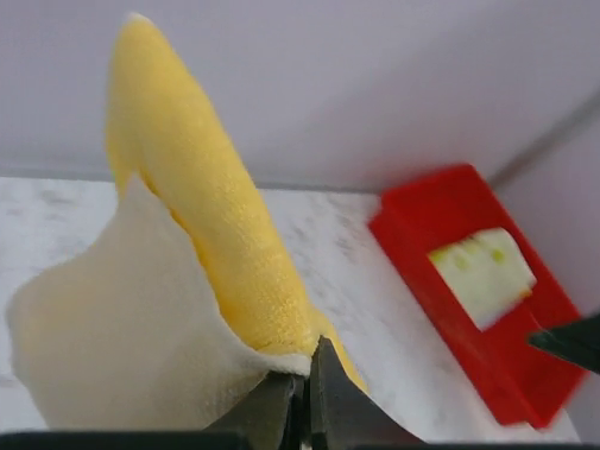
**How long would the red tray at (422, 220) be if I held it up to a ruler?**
At its longest, the red tray at (422, 220) measures roughly 0.428 metres.

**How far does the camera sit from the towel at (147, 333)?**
The distance from the camera to the towel at (147, 333) is 0.154 metres.

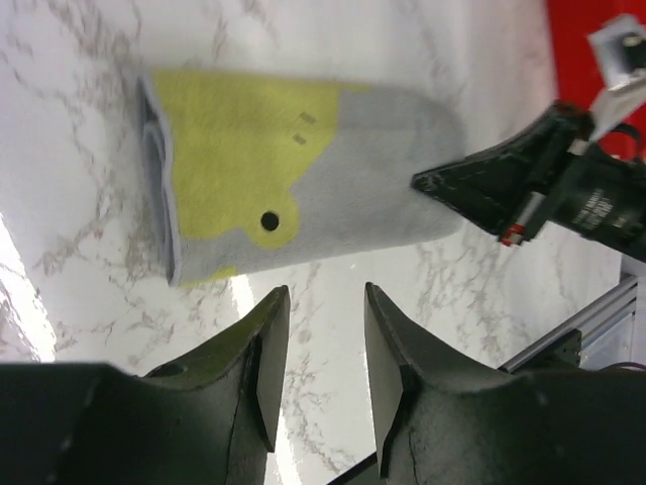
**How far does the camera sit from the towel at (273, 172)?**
The distance from the camera to the towel at (273, 172) is 0.279 metres.

